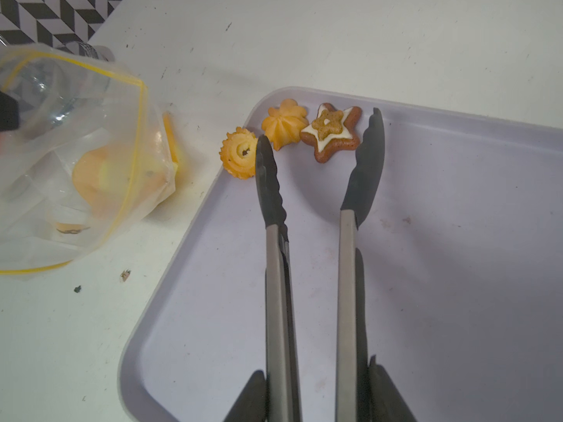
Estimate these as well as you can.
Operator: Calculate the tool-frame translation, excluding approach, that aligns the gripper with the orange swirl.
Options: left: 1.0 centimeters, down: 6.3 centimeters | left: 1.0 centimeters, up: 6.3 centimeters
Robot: left: 1.0 centimeters, up: 6.3 centimeters
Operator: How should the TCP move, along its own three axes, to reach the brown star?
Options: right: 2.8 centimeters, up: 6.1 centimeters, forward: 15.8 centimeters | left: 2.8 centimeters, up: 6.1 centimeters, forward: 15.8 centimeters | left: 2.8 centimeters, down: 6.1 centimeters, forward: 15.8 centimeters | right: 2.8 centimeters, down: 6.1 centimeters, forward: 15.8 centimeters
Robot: right: 2.8 centimeters, up: 6.1 centimeters, forward: 15.8 centimeters
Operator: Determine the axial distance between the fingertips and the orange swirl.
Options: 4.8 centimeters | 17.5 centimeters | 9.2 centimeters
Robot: 17.5 centimeters
